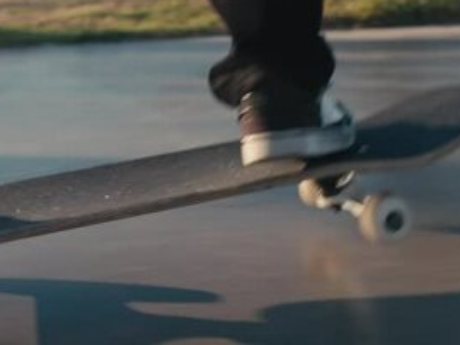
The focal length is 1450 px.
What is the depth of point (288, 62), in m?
1.48
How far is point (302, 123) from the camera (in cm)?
145.3
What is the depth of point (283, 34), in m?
1.48
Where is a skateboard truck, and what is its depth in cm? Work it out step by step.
Pixel: (365, 209)
Edges: (300, 182), (409, 228)
Size in the image = √((409 - 300)² + (228 - 182)²) = 118 px
Real size ≈ 12.7 cm
Depth = focal length × real size / size in the image = 1450 × 12.7 / 118 = 156.1 cm
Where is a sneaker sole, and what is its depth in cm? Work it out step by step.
Pixel: (297, 143)
Edges: (241, 152), (353, 136)
Size in the image = √((353 - 241)² + (152 - 136)²) = 113 px
Real size ≈ 11.4 cm
Depth = focal length × real size / size in the image = 1450 × 11.4 / 113 = 146.3 cm
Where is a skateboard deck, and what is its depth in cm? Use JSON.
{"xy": [162, 182], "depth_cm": 151.9}
